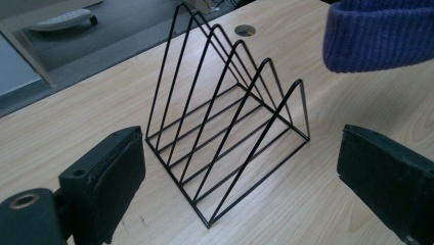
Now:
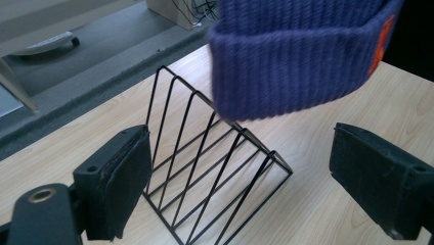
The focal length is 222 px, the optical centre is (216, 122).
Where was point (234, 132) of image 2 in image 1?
[249, 98]
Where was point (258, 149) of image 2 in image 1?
[273, 116]
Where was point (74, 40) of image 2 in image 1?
[92, 19]
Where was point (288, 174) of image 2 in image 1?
[304, 141]
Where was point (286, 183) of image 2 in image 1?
[301, 150]
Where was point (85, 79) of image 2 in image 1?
[101, 57]
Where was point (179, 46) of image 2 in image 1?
hidden
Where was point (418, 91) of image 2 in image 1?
out of view
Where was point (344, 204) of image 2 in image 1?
hidden
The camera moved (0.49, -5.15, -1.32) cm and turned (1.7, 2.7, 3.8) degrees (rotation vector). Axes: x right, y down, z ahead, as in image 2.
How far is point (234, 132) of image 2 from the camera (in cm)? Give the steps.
Same point in image 1: (249, 98)
Lens distortion: small
Corrected for the turn = (249, 98) rotated by (-1.7, -2.7, -3.8) degrees = (237, 103)
Parallax in y = 103 − 132 = -29 px
Pixels from centre = 103 − 122 = -19 px
Depth = (focal length × move down − pixels from centre × move ahead) ÷ parallax = (222 × (-5.15) − (-19) × (-1.32)) ÷ (-29) = (-1143.3 − 25.08) ÷ (-29) = -1168.38 ÷ (-29) = 40.3 cm
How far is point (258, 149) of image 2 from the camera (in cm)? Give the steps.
Same point in image 1: (273, 116)
Lens distortion: small
Corrected for the turn = (273, 116) rotated by (-1.7, -2.7, -3.8) degrees = (262, 119)
Parallax in y = 119 − 149 = -30 px
Pixels from centre = 119 − 122 = -3 px
Depth = (focal length × move down − pixels from centre × move ahead) ÷ parallax = (222 × (-5.15) − (-3) × (-1.32)) ÷ (-30) = (-1143.3 − 3.96) ÷ (-30) = -1147.26 ÷ (-30) = 38.2 cm
